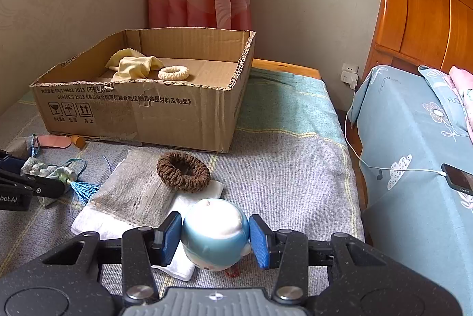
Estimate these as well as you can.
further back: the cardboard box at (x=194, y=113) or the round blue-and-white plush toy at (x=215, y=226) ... cardboard box
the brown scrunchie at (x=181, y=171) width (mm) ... 48
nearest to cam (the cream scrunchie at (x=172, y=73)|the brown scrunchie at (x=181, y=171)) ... brown scrunchie
